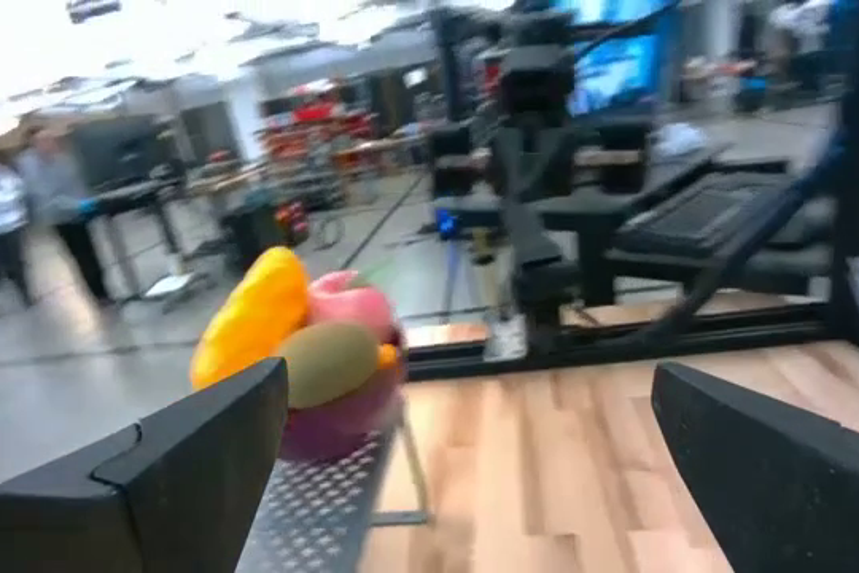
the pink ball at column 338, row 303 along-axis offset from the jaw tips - 246 millimetres
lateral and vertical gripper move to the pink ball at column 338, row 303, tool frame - left by 74 millimetres, then down by 78 millimetres
